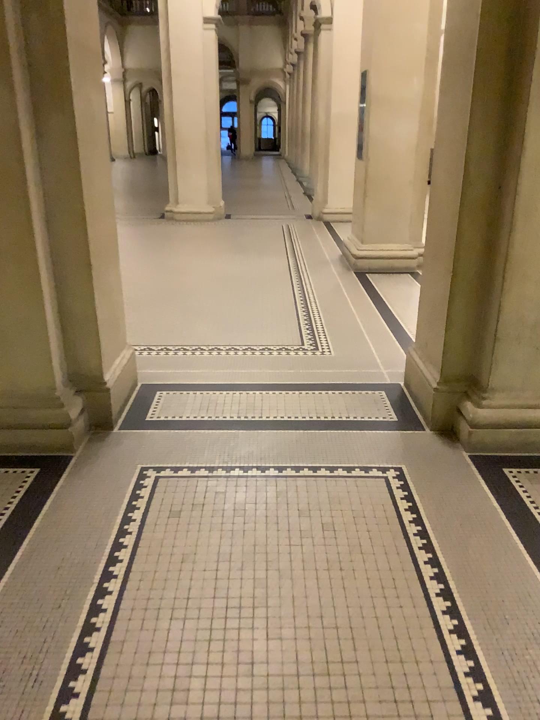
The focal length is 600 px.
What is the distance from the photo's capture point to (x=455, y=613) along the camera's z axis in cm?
193

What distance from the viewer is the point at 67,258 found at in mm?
2861

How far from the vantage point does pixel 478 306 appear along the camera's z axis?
2.87 meters

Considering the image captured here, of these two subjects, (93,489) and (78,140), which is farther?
(78,140)

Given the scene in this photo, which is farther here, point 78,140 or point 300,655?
point 78,140

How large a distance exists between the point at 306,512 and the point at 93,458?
108cm

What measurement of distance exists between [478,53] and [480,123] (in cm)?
29

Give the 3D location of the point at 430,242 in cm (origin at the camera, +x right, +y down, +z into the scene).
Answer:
(82, -56, 303)

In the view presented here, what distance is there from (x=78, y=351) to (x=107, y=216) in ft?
2.42

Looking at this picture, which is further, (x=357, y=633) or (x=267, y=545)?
(x=267, y=545)

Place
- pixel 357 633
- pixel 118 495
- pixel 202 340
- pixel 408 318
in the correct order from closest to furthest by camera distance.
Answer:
pixel 357 633 → pixel 118 495 → pixel 202 340 → pixel 408 318

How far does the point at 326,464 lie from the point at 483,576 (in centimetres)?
89

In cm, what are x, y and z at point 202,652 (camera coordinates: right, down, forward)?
(-20, 90, 179)

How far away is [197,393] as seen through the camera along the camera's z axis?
11.6 feet

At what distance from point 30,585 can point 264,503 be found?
36.8 inches

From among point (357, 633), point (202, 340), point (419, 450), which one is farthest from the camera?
point (202, 340)

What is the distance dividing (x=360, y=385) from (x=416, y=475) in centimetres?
104

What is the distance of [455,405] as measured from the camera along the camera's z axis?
304cm

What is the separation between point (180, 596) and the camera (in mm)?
2002

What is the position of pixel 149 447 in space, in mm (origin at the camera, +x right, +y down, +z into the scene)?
(-589, 468, 2936)

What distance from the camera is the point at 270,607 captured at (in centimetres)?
196

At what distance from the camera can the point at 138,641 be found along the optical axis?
183cm

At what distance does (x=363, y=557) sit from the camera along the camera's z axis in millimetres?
2193
